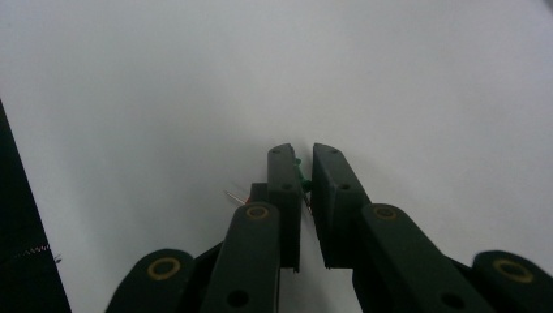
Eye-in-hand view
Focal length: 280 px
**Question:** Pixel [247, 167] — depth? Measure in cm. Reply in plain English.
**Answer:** Pixel [247, 167] is at a depth of 11.9 cm.

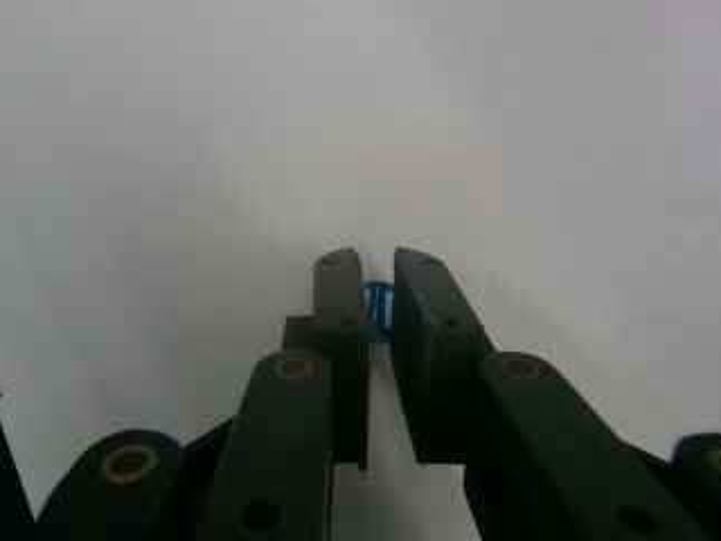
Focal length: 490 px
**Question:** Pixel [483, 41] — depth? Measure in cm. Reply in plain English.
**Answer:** Pixel [483, 41] is at a depth of 13.3 cm.

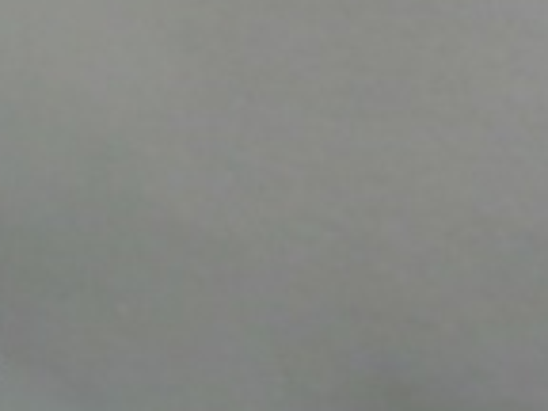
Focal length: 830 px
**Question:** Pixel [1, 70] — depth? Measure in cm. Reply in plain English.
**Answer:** Pixel [1, 70] is at a depth of 19.0 cm.

